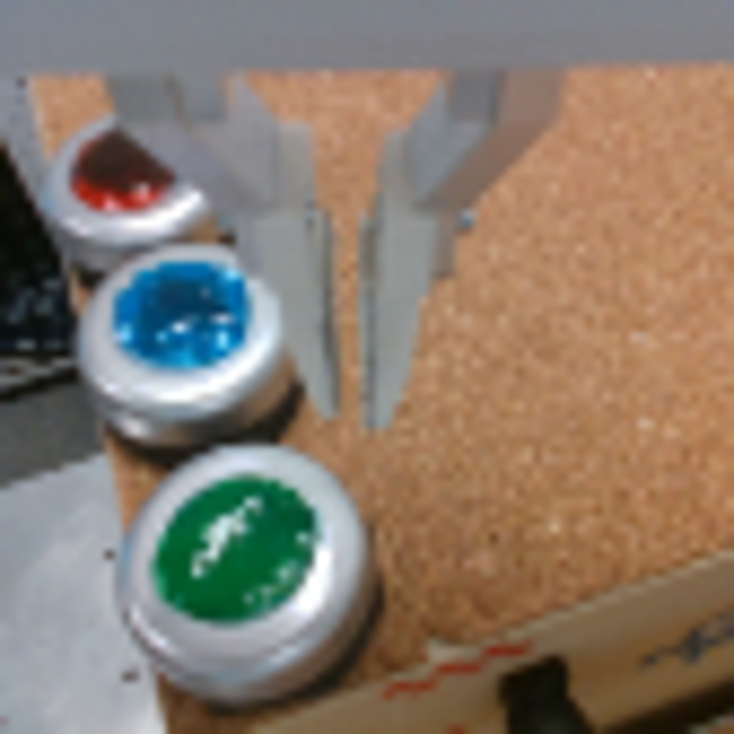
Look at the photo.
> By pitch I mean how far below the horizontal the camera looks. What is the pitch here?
55°
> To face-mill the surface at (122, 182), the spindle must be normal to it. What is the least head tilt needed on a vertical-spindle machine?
8°
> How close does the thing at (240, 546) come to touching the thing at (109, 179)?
4.4 inches
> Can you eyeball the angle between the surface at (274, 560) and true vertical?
76°
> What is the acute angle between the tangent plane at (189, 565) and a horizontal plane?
14°
